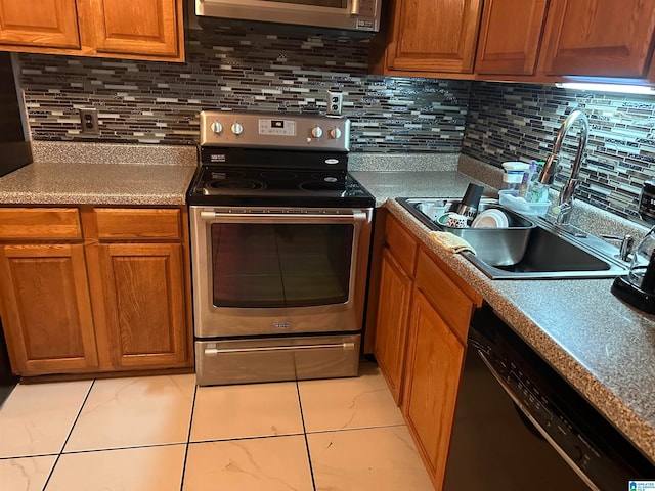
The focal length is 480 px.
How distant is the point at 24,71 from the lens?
6.94 ft

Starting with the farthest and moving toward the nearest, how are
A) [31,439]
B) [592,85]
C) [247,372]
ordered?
[247,372] → [31,439] → [592,85]

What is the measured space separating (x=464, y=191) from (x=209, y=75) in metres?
1.29

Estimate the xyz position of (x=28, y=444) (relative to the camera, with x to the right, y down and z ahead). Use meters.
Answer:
(-1.07, 0.71, 1.74)

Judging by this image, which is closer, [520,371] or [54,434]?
[520,371]

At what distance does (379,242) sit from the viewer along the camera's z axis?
2055 mm

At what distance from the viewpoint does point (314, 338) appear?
6.91 ft

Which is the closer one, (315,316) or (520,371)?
(520,371)

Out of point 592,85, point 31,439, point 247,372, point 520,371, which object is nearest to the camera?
point 520,371

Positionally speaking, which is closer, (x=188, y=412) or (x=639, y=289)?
(x=639, y=289)

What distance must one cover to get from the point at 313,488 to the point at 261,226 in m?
0.95

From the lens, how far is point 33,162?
2.21 metres

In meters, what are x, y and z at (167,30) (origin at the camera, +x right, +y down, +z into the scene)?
(-0.62, -0.83, 1.88)

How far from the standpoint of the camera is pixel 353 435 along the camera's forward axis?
1.87 meters

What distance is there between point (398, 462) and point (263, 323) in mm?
749

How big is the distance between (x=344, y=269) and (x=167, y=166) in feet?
3.31

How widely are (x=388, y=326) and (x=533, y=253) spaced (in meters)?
0.65

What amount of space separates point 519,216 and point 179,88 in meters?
1.59

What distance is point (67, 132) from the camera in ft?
7.31

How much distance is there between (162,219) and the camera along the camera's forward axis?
6.09ft

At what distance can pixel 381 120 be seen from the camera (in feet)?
8.14

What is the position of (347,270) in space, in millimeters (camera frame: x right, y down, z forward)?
(83, 104, 2014)

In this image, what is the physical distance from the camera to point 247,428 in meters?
1.88
